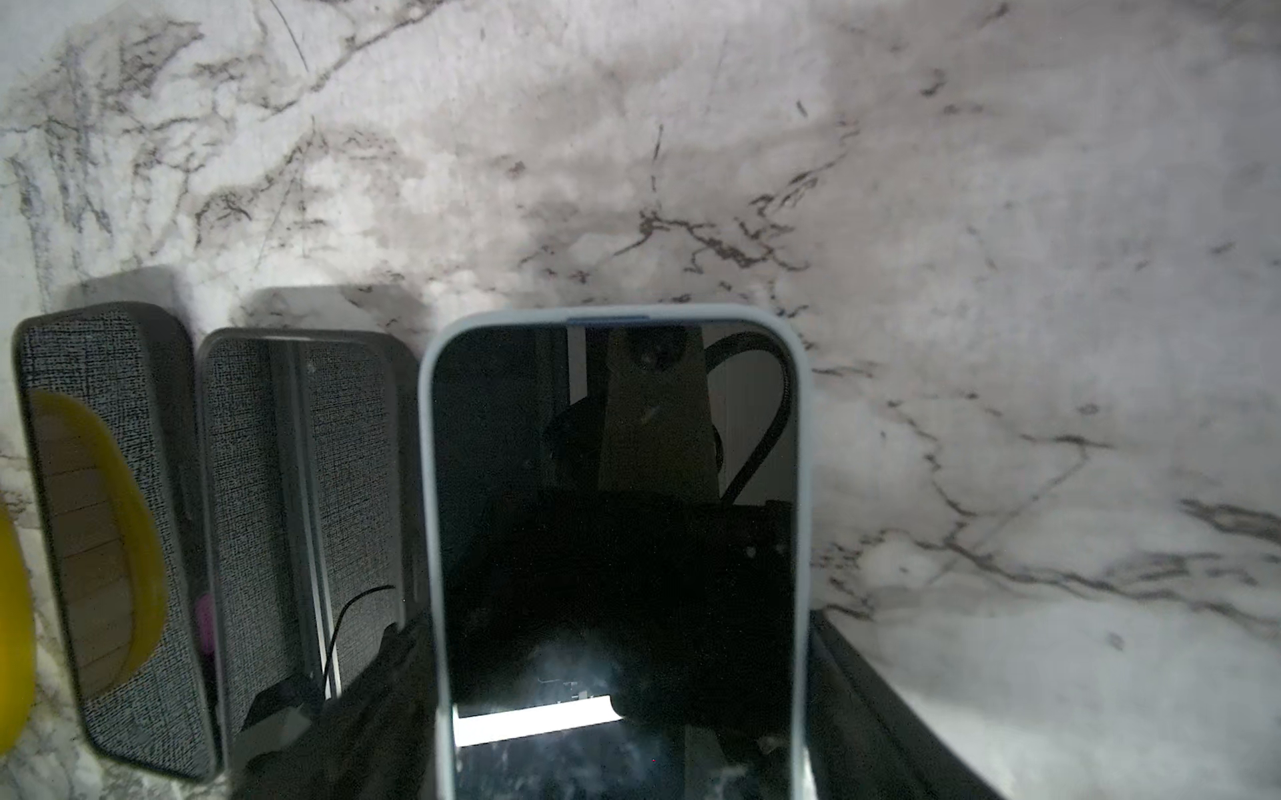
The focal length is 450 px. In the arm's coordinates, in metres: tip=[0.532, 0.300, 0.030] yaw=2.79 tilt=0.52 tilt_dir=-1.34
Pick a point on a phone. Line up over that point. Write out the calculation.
Phone: at (616, 481)
Where the gripper would land: (617, 640)
Gap right in the picture ≈ 0.000 m
Gap up in the picture ≈ 0.032 m
Picture right, in the arm's axes = (cos(yaw), sin(yaw)) = (cos(2.79), sin(2.79)) = (-0.939, 0.344)
Picture up, in the arm's axes = (-sin(yaw), cos(yaw)) = (-0.344, -0.939)
Move = gap right × picture right + gap up × picture up = 0.000 × (-0.939, 0.344) + 0.032 × (-0.344, -0.939) = (-0.011, -0.030) m
Goal = tip + move = (0.532, 0.300) + (-0.011, -0.030) = (0.521, 0.270) m
Distance to move = √((-0.011)² + (-0.030)²) = 0.032 m
Lined up to begin with (within 0.02 m)? 0.032 ≥ 0.02, so no
